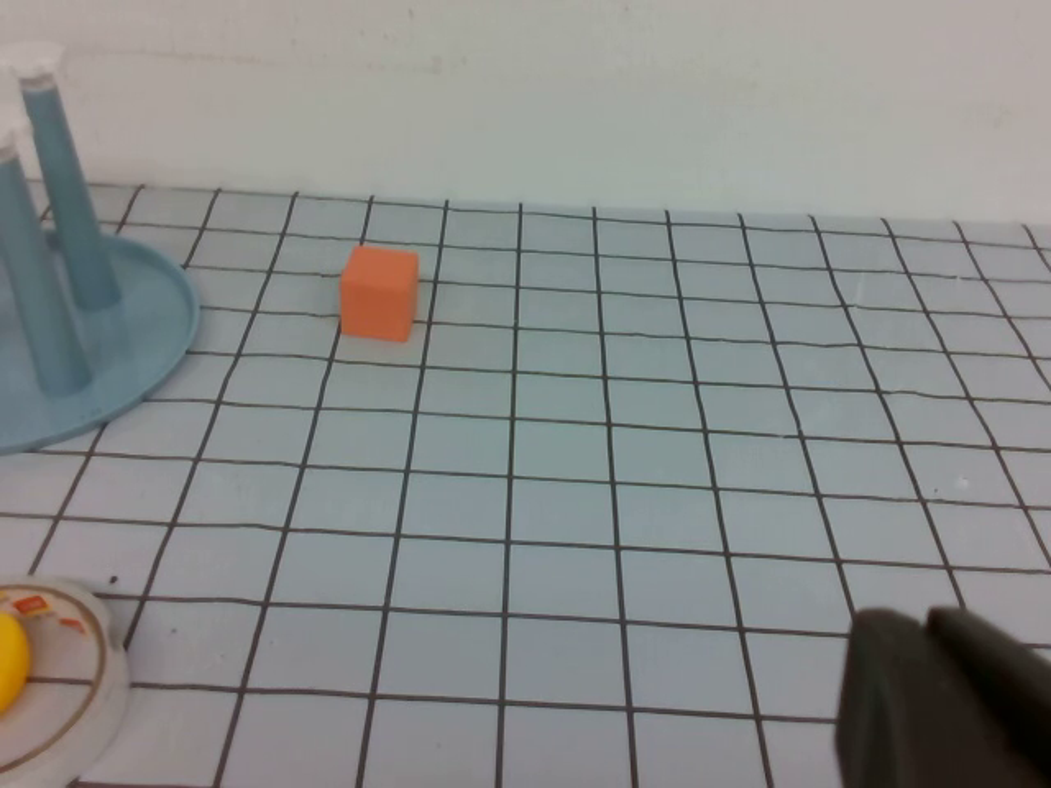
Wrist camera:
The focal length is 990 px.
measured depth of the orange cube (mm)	533
